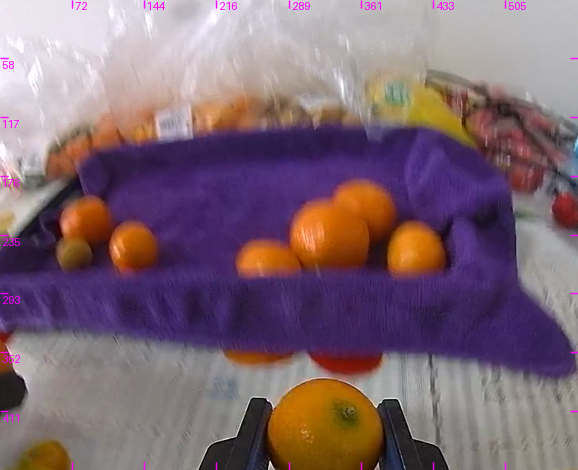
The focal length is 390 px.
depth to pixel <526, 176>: 28 cm
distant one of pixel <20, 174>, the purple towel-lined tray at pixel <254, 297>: Pixel <20, 174>
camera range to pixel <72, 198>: 34 cm
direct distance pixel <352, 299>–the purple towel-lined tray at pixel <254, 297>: 4 cm
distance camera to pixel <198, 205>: 31 cm
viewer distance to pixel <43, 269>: 27 cm
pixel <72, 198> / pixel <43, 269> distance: 9 cm
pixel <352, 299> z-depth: 17 cm
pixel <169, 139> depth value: 36 cm
